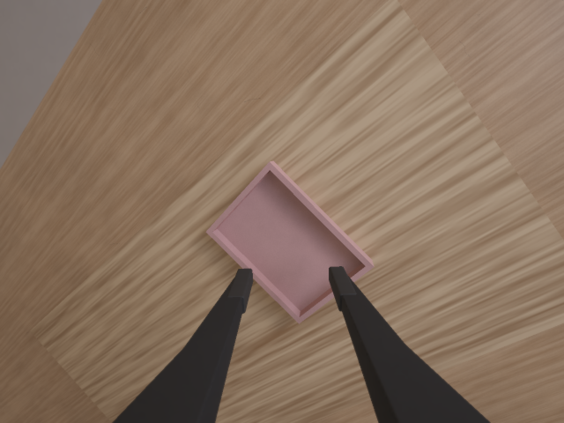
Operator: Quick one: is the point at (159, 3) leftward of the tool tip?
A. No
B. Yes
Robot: B.
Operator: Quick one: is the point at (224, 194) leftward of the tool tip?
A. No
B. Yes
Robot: B.
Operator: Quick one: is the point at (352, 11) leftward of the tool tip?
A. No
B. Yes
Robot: A.
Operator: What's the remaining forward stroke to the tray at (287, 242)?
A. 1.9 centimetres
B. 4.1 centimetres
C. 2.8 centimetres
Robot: B.
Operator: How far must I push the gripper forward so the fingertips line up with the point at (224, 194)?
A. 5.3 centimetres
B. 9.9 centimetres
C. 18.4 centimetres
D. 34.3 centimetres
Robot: A.
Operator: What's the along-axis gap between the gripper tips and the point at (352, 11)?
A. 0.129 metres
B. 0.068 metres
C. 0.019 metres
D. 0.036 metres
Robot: D.
